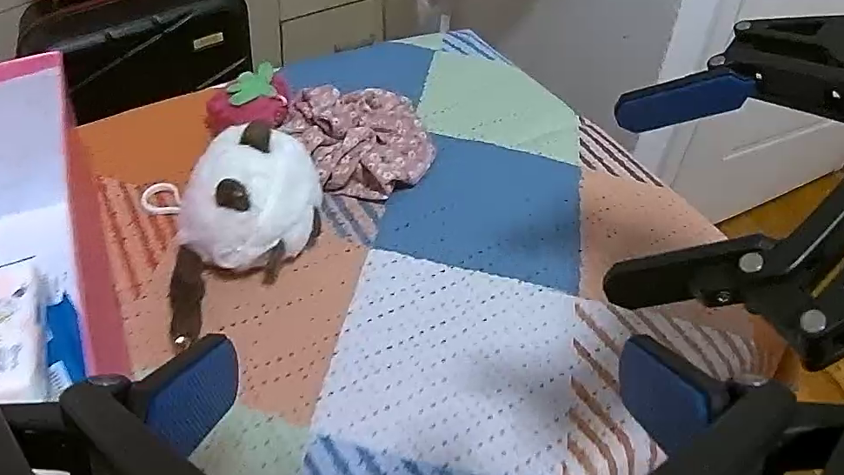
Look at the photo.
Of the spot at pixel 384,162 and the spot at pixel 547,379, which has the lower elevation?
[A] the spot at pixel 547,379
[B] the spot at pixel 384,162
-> A
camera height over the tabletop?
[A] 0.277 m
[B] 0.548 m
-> A
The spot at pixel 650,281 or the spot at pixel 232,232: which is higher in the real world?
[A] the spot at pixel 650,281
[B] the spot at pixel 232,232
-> A
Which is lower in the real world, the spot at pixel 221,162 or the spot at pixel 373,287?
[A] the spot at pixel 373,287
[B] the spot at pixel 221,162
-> A
